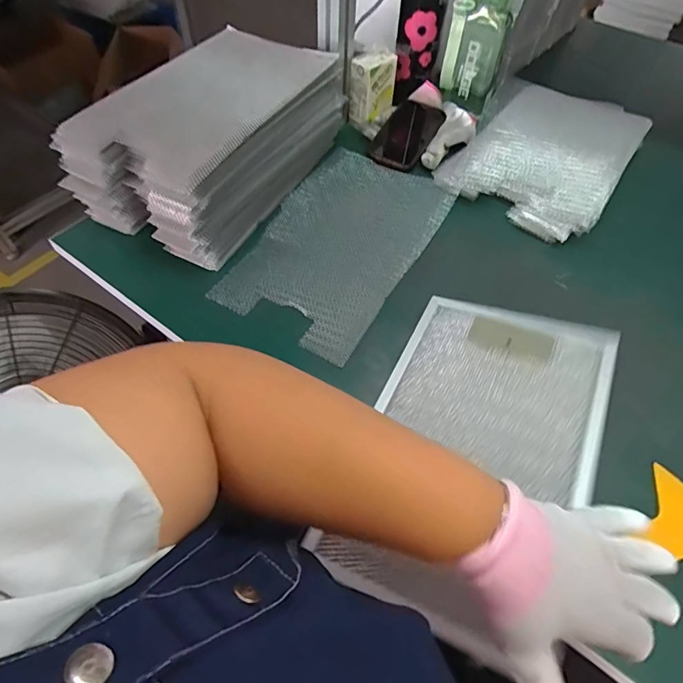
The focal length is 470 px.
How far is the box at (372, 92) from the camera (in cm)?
75.8
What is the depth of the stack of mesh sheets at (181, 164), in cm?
66.5
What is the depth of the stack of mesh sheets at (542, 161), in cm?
71.3
